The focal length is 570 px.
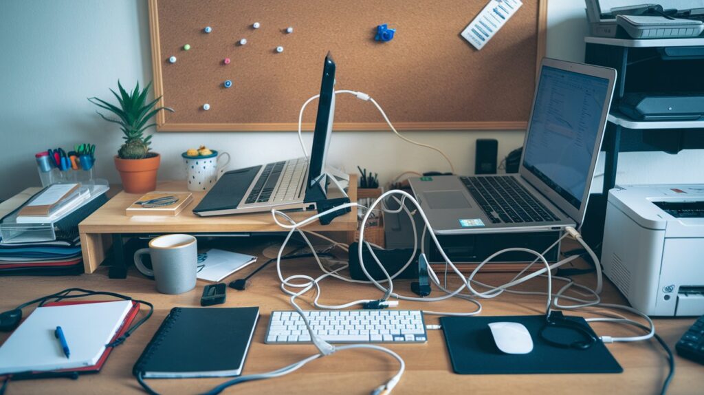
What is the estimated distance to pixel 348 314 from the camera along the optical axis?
1.11 m

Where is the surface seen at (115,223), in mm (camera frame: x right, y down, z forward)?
(-535, 58, 1290)

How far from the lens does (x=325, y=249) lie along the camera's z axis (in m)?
1.44

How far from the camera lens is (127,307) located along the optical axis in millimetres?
1121

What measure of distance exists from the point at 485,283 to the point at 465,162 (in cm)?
51

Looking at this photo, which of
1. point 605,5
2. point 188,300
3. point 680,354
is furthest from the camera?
point 605,5

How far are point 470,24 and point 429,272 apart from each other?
724mm

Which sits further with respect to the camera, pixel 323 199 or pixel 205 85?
pixel 205 85

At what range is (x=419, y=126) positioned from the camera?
5.33 ft

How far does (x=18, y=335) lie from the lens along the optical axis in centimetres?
103

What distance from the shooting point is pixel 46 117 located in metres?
1.63

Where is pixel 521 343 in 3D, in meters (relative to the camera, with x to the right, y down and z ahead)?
(0.30, 0.26, 1.01)

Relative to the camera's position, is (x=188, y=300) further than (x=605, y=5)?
No

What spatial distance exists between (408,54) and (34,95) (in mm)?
1067

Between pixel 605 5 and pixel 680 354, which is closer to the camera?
pixel 680 354

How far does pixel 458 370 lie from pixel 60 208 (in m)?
0.97

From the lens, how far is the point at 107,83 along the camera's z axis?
161 centimetres

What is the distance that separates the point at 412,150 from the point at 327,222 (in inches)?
18.9

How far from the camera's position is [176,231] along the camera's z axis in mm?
1301

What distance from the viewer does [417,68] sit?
1589mm

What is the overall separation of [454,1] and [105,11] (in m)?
0.95

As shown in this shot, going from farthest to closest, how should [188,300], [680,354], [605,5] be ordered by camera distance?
[605,5], [188,300], [680,354]

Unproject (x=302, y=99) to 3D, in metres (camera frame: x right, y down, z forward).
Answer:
(-0.14, -0.28, 1.61)
